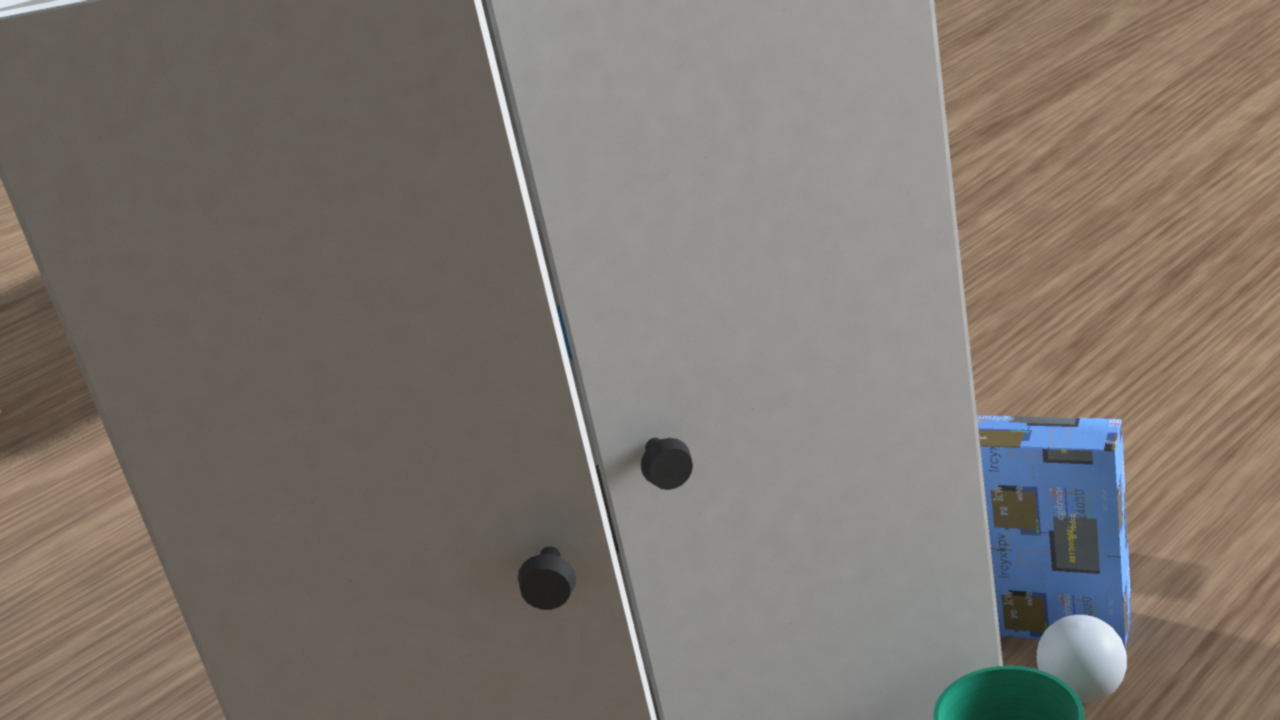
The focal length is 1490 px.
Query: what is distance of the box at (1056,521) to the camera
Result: Approx. 99.5 cm
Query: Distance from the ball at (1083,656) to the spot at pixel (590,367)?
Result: Approx. 40.7 cm
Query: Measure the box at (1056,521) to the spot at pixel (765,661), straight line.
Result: Approx. 24.4 cm
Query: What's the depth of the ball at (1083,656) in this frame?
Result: Approx. 95.5 cm
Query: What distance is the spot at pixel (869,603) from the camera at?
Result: Approx. 88.7 cm
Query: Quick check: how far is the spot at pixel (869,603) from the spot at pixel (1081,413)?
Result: Approx. 48.5 cm
